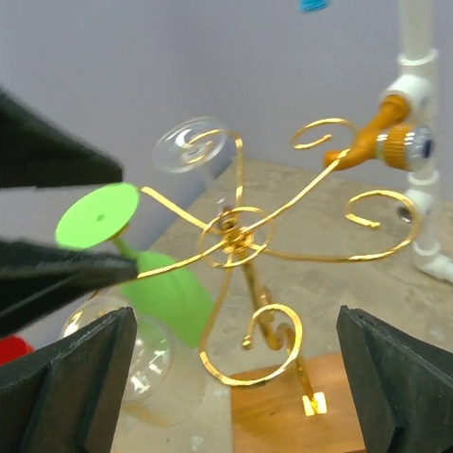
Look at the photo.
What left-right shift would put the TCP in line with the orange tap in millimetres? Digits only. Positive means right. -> 148
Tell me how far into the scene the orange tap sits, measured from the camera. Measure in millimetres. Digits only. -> 381
